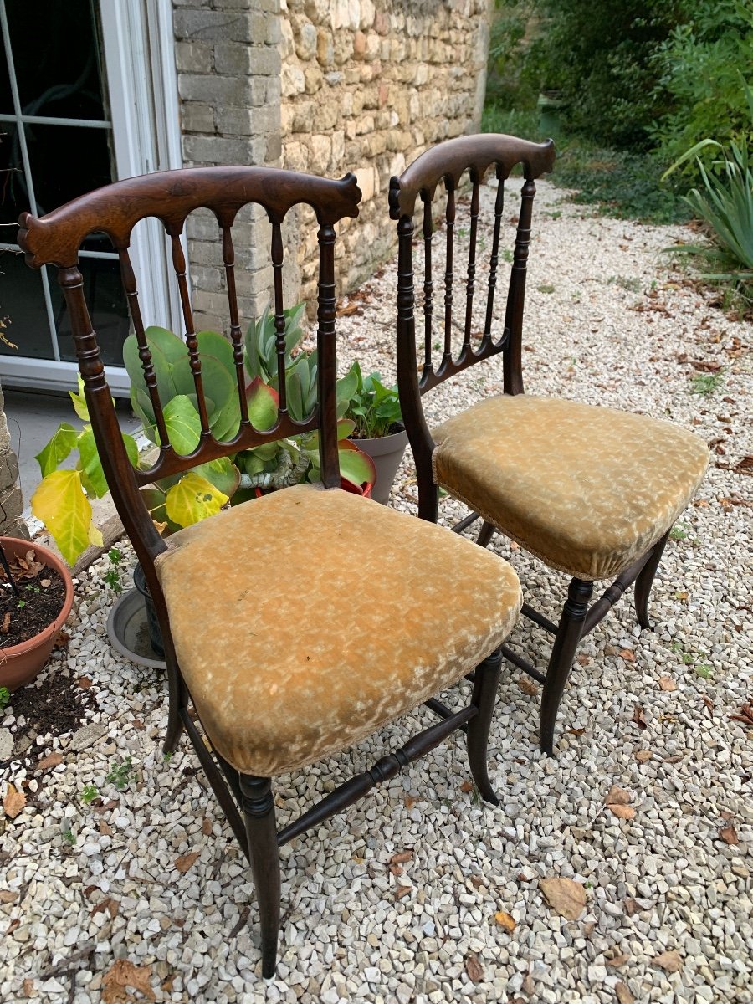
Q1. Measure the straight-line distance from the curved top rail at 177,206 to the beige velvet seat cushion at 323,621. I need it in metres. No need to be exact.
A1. Around 0.5 metres

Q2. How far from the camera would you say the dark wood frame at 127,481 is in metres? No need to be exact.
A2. Around 1.3 metres

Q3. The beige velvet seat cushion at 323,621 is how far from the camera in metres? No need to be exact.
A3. Around 1.2 metres

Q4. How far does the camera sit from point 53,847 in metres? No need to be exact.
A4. Around 1.5 metres

